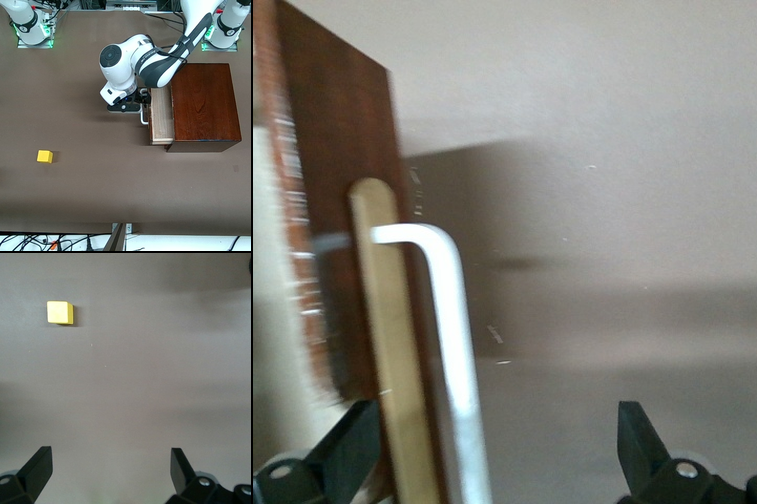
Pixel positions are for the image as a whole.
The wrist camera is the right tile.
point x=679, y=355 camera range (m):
0.290
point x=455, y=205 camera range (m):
0.325
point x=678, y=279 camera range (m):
0.285
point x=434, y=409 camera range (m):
0.198
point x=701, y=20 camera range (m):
0.262
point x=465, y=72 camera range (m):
0.311
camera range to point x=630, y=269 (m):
0.293
